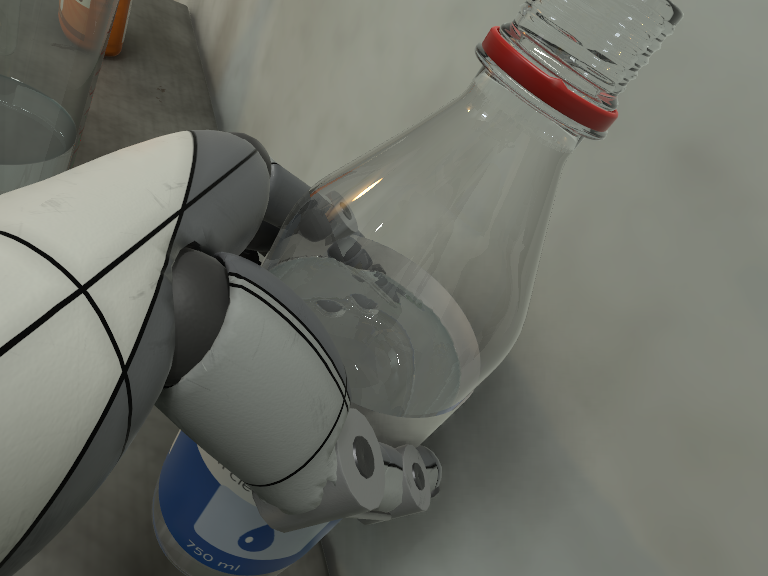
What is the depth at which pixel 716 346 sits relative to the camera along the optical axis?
13.5 cm

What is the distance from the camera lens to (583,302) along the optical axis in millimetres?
168

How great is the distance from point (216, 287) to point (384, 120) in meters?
0.212

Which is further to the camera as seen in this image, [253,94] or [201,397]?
[253,94]

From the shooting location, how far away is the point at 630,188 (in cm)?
15.9

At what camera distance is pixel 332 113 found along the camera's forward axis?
0.326m

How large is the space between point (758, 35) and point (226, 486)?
20.0cm

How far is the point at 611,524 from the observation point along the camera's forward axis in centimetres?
15.4

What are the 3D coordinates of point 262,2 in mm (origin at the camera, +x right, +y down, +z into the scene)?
(-108, -254, 457)

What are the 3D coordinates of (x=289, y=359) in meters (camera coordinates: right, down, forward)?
(-0.016, 0.012, 0.089)

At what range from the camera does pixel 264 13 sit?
0.449 m

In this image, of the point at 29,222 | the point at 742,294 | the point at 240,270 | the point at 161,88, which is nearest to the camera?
the point at 29,222

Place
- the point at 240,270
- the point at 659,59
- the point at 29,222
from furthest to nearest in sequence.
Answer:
the point at 659,59 → the point at 240,270 → the point at 29,222

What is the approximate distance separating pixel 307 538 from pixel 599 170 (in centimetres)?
16.4

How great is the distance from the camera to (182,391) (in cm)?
8.3

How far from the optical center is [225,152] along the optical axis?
112 mm

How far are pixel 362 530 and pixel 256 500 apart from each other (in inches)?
6.54

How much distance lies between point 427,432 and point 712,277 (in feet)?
0.292

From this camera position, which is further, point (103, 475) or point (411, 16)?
point (411, 16)

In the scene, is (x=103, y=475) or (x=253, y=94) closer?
(x=103, y=475)

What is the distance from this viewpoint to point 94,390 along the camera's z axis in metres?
0.061

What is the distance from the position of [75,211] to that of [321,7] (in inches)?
13.31

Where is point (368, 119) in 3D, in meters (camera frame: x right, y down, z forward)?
(-0.009, -0.095, 0.290)
